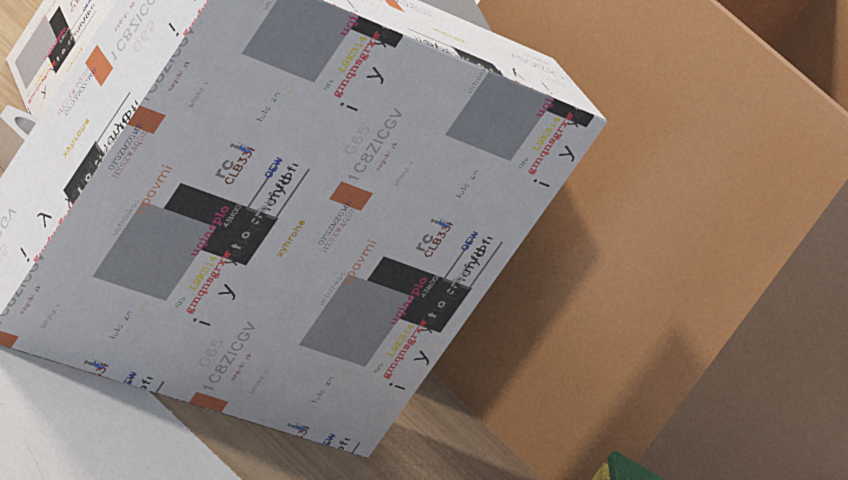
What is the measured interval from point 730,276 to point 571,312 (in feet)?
0.268

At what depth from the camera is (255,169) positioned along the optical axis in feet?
4.396

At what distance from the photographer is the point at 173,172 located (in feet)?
4.339

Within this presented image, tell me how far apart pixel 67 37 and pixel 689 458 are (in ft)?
1.135

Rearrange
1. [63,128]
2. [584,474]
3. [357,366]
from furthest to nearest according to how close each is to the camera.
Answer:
[584,474]
[357,366]
[63,128]

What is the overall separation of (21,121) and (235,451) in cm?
21.4

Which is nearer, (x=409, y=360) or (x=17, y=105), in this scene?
(x=409, y=360)

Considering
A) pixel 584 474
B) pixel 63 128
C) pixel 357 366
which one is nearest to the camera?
pixel 63 128

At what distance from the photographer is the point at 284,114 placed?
52.37 inches

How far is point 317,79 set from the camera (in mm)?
1327

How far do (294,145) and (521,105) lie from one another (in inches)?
3.95

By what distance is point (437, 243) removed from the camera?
1.406m

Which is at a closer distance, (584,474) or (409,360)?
(409,360)

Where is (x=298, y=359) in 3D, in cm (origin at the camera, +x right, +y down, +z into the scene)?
(-5.2, 4.9, 141.0)

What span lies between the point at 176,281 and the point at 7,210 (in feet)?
0.237

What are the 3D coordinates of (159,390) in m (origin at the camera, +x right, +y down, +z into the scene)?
(-0.107, 0.061, 1.385)

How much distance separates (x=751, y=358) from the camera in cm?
155.7

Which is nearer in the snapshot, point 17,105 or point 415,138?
point 415,138

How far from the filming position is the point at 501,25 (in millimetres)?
1590

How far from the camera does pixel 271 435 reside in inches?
55.94

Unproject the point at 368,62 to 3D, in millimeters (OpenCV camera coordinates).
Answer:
(-22, -69, 1334)

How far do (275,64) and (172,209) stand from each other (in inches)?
2.82

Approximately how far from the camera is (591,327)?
5.112 ft
